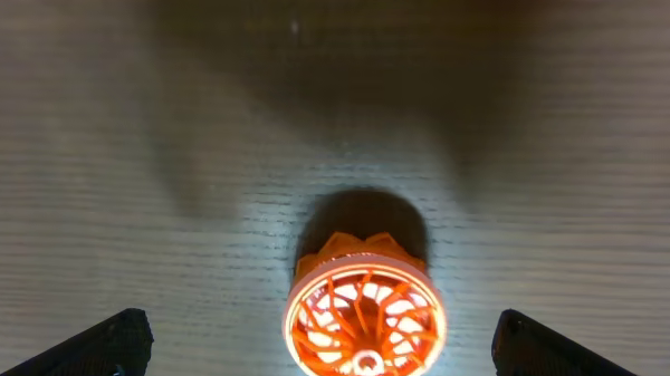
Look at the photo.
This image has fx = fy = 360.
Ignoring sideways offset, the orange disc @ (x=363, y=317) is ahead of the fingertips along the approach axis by 0.013m.
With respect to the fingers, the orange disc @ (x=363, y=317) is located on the right.
